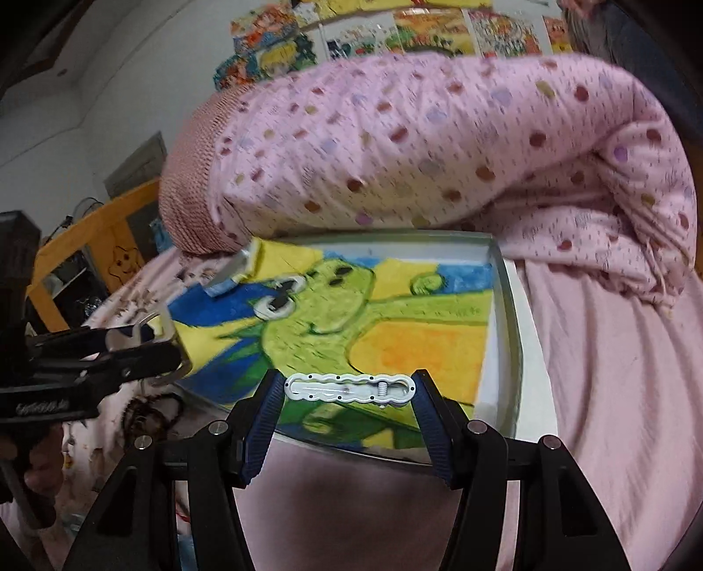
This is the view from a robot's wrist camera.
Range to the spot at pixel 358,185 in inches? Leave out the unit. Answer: 10.3
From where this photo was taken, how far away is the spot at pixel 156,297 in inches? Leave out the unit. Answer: 15.0
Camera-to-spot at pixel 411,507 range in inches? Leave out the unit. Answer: 4.6
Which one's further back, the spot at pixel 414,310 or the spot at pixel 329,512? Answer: spot at pixel 414,310
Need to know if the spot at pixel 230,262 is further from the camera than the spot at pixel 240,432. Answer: Yep
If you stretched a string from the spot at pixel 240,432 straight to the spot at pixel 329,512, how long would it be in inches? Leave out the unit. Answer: 3.9
